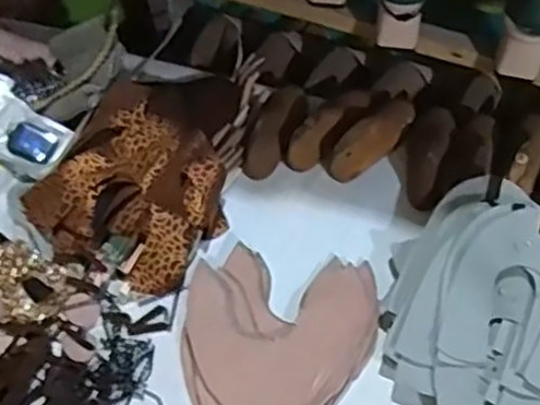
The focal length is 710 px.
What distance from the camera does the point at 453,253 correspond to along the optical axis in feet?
2.299

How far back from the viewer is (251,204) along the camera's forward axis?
826mm

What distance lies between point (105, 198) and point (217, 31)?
36.0 cm

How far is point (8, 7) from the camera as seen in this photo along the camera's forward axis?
1042 mm

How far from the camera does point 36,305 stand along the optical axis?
764 millimetres

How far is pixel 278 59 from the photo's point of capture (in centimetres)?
100.4

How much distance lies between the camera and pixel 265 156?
0.836 m

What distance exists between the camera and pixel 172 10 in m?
1.073

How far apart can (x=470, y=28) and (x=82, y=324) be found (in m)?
0.800

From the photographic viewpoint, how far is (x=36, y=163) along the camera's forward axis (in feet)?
2.778

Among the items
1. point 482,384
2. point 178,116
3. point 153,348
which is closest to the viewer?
point 482,384

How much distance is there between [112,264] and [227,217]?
0.135 meters

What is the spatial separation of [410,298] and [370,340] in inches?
2.35

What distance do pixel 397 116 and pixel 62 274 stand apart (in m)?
0.418

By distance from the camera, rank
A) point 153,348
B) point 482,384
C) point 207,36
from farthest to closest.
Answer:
point 207,36
point 153,348
point 482,384

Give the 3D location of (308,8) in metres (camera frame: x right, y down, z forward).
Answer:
(0.046, -0.230, 0.842)

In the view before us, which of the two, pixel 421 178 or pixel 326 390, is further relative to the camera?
pixel 421 178

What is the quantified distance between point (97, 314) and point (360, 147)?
0.341 meters

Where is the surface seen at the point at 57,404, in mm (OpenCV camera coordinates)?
(-207, 198, 713)

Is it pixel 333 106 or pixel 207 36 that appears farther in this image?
pixel 207 36

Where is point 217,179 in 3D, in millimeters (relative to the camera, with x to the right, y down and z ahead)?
(-57, -25, 782)

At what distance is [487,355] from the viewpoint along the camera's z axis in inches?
26.60

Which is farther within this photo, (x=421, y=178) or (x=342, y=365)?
(x=421, y=178)
